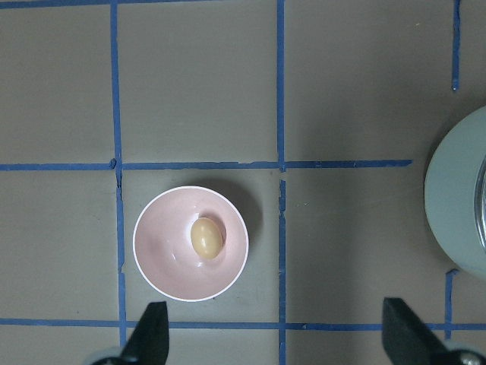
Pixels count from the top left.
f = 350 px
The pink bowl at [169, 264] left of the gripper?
yes
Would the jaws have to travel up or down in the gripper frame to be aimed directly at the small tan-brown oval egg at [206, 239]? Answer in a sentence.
You'd move down.
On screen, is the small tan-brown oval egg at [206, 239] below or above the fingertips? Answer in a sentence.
The small tan-brown oval egg at [206, 239] appears above the fingertips in the image.
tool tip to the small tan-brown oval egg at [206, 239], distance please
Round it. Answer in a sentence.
I'd put it at 13 in.
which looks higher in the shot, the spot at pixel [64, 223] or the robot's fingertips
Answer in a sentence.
The spot at pixel [64, 223] is higher in the shot.
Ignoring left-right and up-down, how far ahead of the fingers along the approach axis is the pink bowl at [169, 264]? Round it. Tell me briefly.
13 in or so.
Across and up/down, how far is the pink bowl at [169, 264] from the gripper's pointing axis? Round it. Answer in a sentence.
The gripper should go 5 in left and 4 in down.
